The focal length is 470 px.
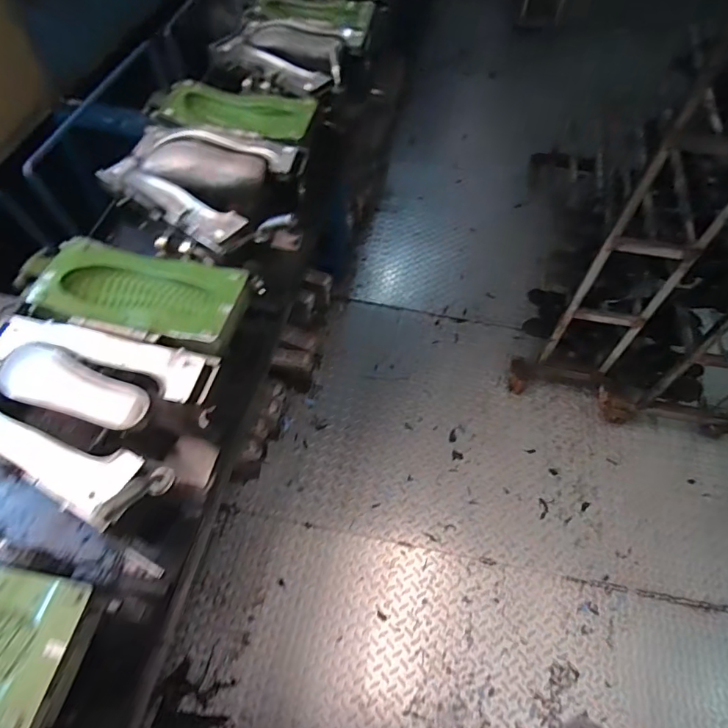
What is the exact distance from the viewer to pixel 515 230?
220.2cm

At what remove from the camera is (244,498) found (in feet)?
4.850

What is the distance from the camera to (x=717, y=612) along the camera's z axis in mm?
1361

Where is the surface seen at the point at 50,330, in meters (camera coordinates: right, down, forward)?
(-0.529, -0.052, 0.818)

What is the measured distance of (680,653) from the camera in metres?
1.281

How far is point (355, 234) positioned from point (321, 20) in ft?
2.662

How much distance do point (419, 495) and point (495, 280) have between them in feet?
3.398

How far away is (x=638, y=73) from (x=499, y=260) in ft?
2.552

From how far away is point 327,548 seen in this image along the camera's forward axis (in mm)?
1411

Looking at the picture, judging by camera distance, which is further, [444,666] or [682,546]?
[682,546]

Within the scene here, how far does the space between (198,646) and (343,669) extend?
409mm

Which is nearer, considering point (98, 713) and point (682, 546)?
point (98, 713)

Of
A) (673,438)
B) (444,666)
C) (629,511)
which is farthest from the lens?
(673,438)

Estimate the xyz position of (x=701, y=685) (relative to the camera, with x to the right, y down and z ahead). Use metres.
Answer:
(0.954, 0.912, 1.231)

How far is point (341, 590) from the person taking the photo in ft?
4.410

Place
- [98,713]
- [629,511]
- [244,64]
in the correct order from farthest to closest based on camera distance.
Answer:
[629,511], [244,64], [98,713]

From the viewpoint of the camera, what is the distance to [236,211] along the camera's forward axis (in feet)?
3.442

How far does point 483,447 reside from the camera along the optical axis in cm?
162.9

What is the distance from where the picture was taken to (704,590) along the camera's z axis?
4.560 ft

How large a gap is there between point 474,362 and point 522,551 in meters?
0.726

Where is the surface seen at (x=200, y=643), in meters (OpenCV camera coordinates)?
(-0.456, 0.783, 1.249)

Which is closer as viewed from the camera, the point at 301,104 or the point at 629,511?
the point at 301,104

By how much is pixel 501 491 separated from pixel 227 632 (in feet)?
3.109
